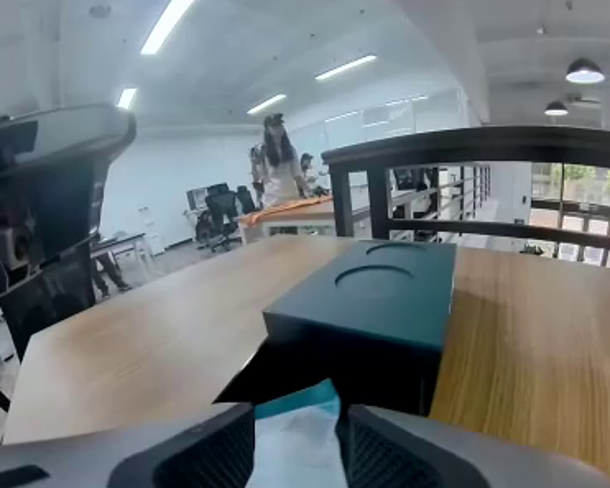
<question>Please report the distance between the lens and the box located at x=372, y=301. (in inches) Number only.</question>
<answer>8.3</answer>
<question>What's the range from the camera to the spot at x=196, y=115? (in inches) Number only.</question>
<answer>221.5</answer>
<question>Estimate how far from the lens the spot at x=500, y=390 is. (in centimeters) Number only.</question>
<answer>16.0</answer>
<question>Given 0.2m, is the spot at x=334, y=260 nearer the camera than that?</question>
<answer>No</answer>
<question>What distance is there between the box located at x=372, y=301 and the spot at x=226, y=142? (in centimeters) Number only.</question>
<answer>717.7</answer>
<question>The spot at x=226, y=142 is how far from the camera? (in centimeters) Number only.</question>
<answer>644.7</answer>
